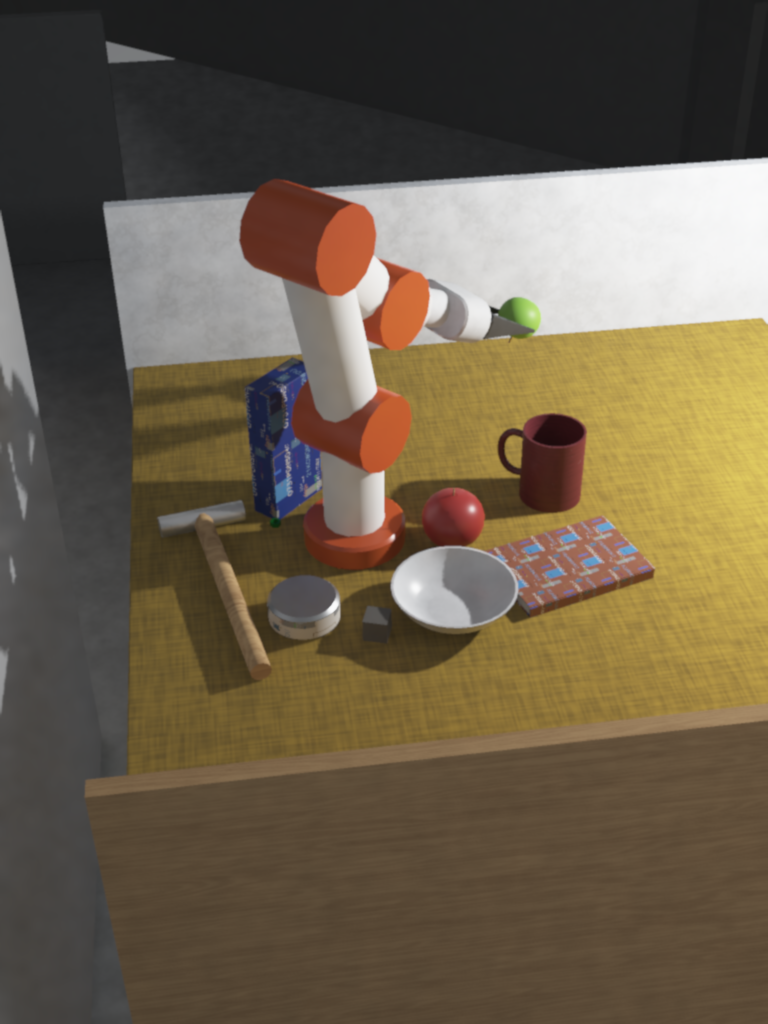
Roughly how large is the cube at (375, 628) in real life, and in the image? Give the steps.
True size: about 3.9 cm
Edge pixels: (374, 641), (379, 607)
Size in pixels = sqrt((379 - 374)^2 + (641 - 607)^2) = 34 px
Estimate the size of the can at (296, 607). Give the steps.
True size: about 8.3 cm
Edge pixels: (268, 607), (339, 607)
Size in pixels = 339 - 268 = 71 px
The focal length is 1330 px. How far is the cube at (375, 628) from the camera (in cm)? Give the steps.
Depth = focal length * true size / size in pixels = 1330 * 3.9 / 34 = 152.6 cm
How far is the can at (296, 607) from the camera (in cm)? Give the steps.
Depth = focal length * true size / size in pixels = 1330 * 8.3 / 71 = 155.5 cm
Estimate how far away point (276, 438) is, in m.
1.677
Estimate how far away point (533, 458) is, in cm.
171.9
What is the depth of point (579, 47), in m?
4.569
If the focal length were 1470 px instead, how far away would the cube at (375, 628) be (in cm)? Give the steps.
Depth = focal length * true size / size in pixels = 1470 * 3.9 / 34 = 168.6 cm
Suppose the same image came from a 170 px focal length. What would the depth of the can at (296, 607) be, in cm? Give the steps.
Depth = focal length * true size / size in pixels = 170 * 8.3 / 71 = 19.9 cm
